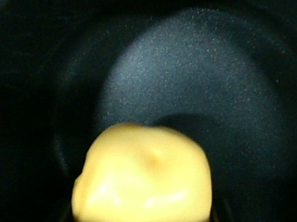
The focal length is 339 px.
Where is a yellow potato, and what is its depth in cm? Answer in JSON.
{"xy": [142, 203], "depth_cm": 12.8}
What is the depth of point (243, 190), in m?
0.186
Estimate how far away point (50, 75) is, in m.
0.178
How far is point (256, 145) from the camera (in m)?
0.181
